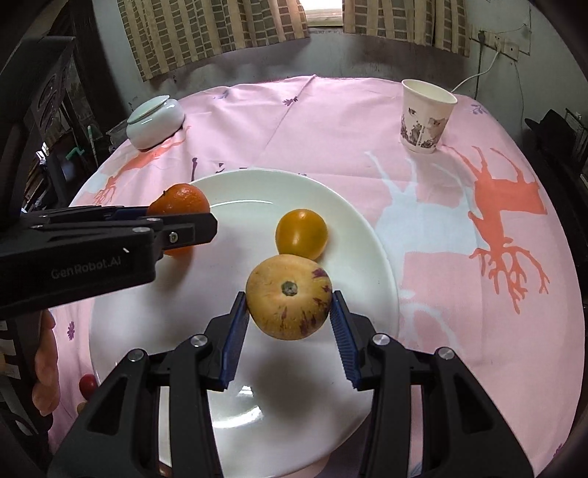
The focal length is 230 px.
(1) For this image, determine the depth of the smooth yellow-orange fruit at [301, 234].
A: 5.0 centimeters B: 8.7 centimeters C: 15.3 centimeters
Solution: C
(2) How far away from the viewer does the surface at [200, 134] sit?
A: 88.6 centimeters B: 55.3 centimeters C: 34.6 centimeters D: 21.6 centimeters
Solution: C
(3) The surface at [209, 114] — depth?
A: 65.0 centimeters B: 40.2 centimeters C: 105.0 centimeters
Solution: B
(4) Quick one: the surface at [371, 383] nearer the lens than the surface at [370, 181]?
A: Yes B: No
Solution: A
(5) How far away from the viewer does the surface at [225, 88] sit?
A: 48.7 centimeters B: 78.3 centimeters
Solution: A
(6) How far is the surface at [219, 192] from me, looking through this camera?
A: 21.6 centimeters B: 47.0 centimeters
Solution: A
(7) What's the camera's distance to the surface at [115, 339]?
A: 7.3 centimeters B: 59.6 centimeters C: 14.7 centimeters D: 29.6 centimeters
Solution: C
